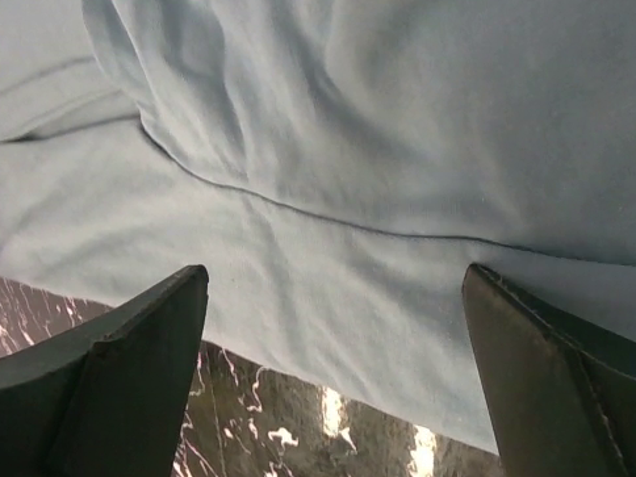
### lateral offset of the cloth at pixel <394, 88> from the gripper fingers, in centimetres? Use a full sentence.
The left/right displacement of the cloth at pixel <394, 88> relative to the tool tip is 1.7 centimetres to the right.

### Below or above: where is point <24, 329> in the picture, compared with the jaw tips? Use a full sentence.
In the picture, point <24, 329> is below the jaw tips.

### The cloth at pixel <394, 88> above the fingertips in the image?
Yes.

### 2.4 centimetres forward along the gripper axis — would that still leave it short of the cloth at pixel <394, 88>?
yes

